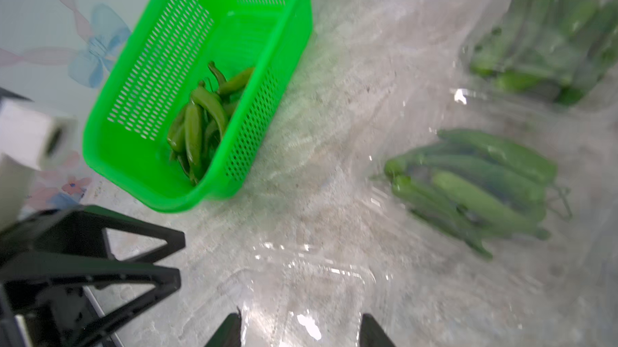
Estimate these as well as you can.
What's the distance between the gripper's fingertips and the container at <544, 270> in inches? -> 9.9
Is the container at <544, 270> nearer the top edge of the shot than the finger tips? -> yes
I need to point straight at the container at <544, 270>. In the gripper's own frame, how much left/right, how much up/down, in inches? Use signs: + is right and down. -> [8.7, 2.6]
